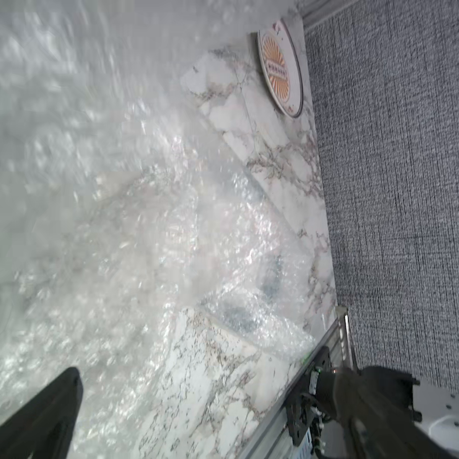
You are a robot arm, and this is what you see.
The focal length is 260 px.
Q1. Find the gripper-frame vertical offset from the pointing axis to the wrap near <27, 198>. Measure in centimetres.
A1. up by 3.5 cm

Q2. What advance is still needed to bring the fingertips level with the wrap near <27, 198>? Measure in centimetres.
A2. 8.8 cm

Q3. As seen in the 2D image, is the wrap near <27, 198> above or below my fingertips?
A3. above

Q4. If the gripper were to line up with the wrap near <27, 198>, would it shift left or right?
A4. left

